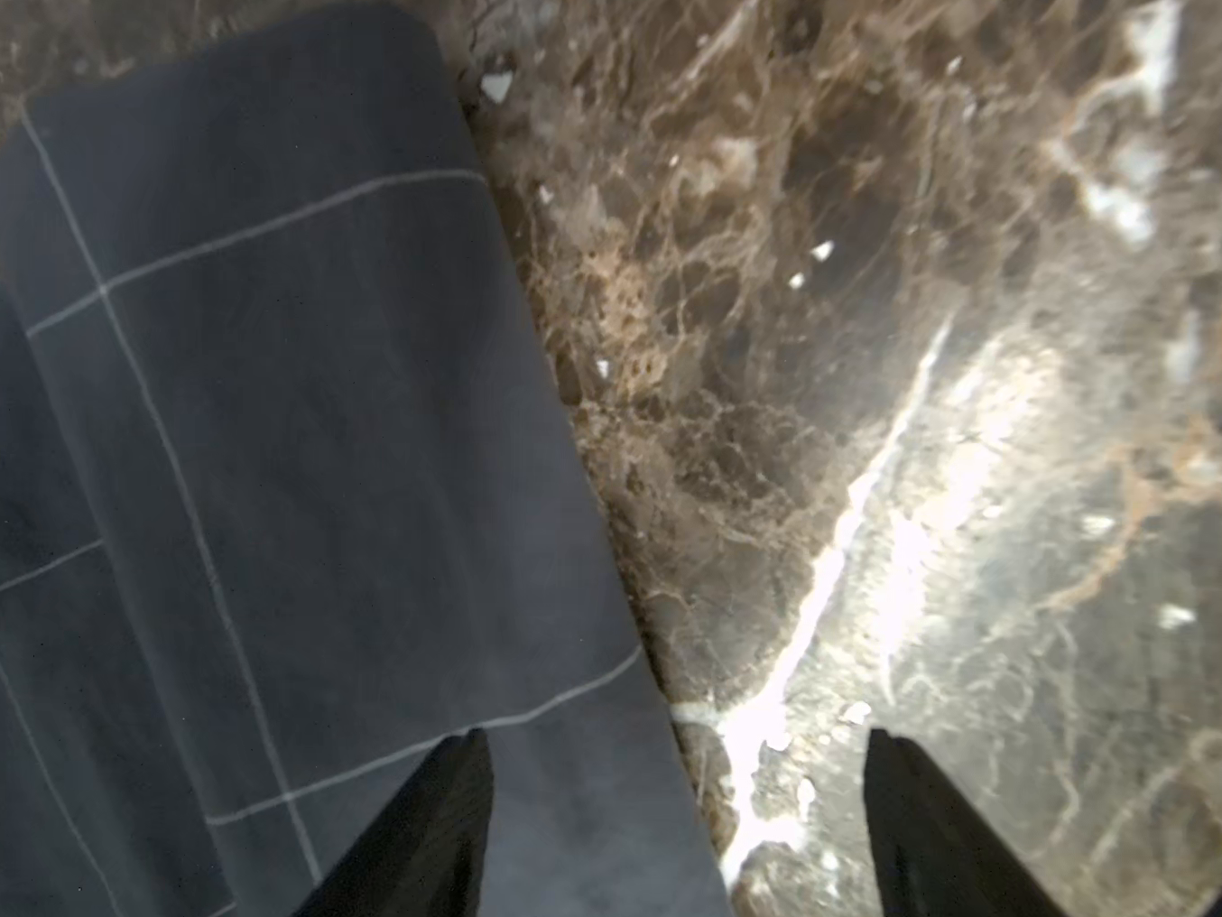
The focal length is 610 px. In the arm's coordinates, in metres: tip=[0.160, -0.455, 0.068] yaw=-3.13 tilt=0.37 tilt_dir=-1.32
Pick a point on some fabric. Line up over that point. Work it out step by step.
Fabric: at (179, 497)
Going straight down, the gripper lands at: (709, 621)
Gap right in the picture ≈ -0.120 m
Gap up in the picture ≈ 0.030 m
Picture right, in the arm's axes = (cos(yaw), sin(yaw)) = (cos(-3.13), sin(-3.13)) = (-1.000, -0.012)
Picture up, in the arm's axes = (-sin(yaw), cos(yaw)) = (0.012, -1.000)
Move = gap right × picture right + gap up × picture up = -0.120 × (-1.000, -0.012) + 0.030 × (0.012, -1.000) = (0.120, -0.029) m
Target = tip + move = (0.160, -0.455) + (0.120, -0.029) = (0.280, -0.484) m
Distance to move = √(0.120² + (-0.029)²) = 0.123 m
Lined up before the move (within 0.02 m)? 0.123 ≥ 0.02, so no
